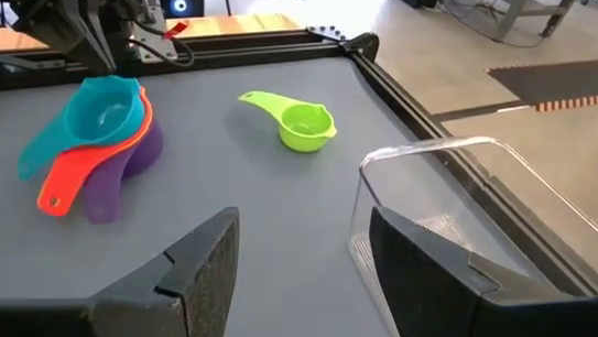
Question: what depth is pixel 369,84 at
[cm]
Answer: 57.4

Question: Please tell me the depth of pixel 322,95 as seen from the camera. [cm]
Answer: 53.5

Question: I'd like the distance from the camera to pixel 234,308. [cm]
Answer: 29.0

Question: Please tell me the depth of pixel 470,33 as seen from the camera. [cm]
Answer: 309.0

